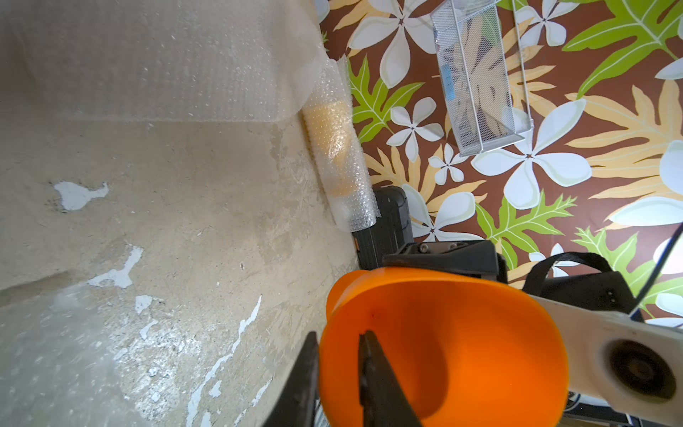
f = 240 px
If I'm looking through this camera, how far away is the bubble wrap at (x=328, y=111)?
Roughly 43.7 centimetres.
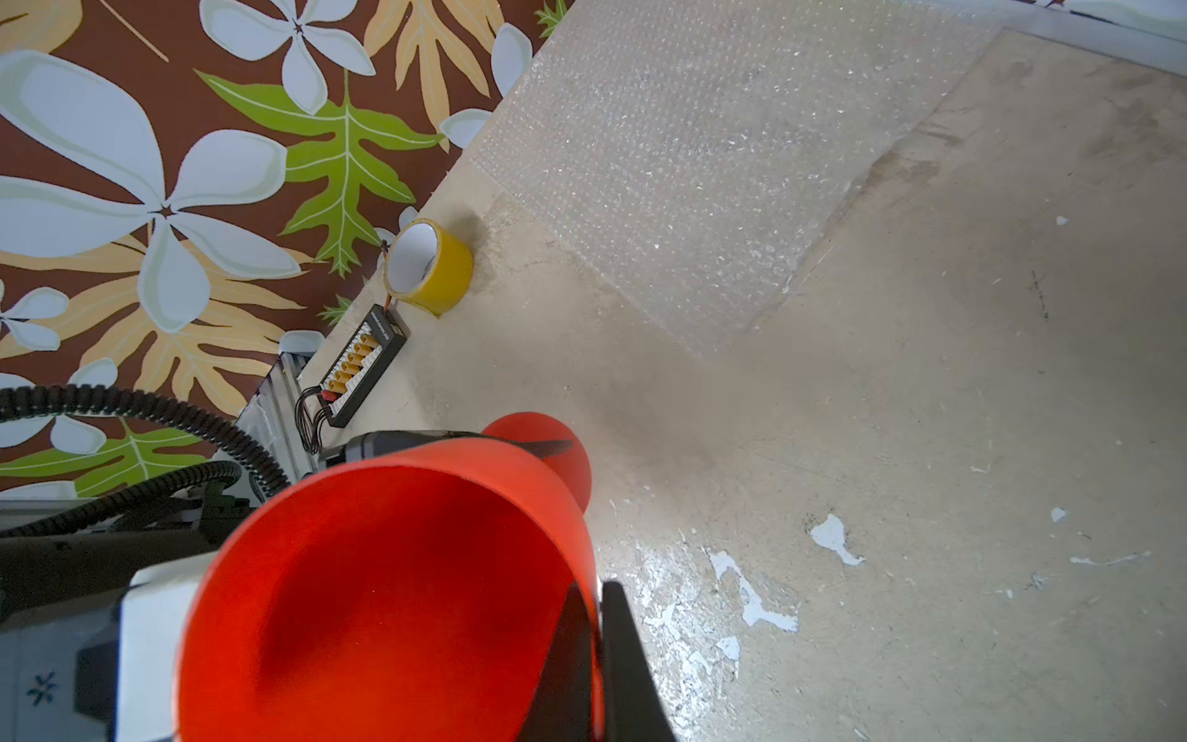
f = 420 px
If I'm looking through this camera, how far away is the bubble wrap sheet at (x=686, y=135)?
Roughly 39.0 centimetres.
